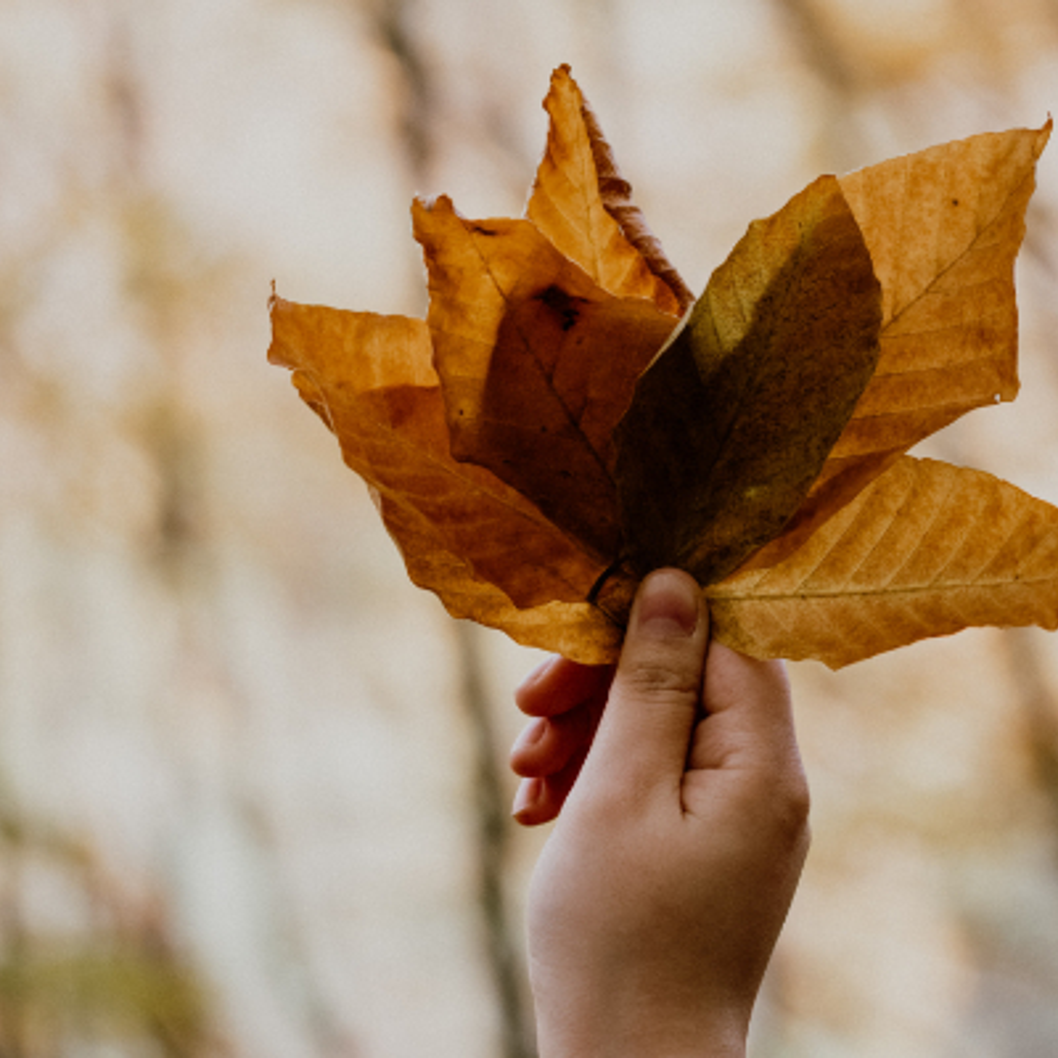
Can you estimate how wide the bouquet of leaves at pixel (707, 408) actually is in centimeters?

Somewhere near 21.0 cm.

